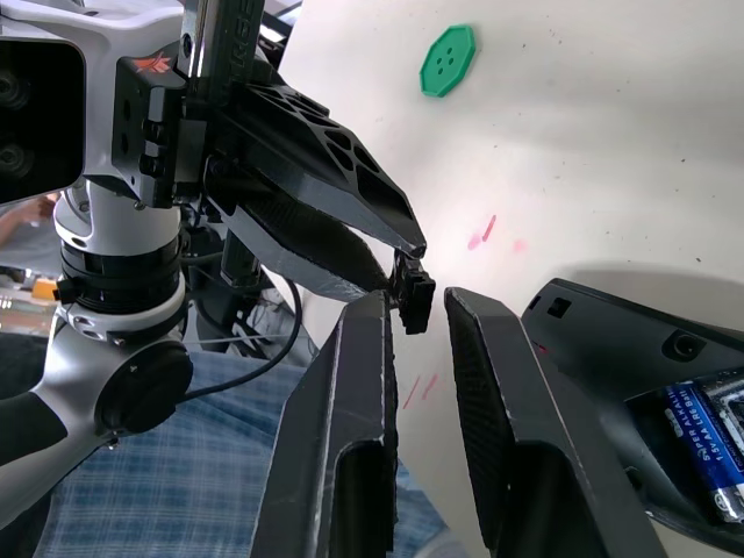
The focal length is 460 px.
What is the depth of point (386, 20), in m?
0.369
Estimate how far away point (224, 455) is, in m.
0.634
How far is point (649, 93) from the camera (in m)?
0.178
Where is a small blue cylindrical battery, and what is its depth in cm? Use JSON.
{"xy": [701, 436], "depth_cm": 12.2}
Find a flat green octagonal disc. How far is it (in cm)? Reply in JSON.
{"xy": [448, 58], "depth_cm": 28.2}
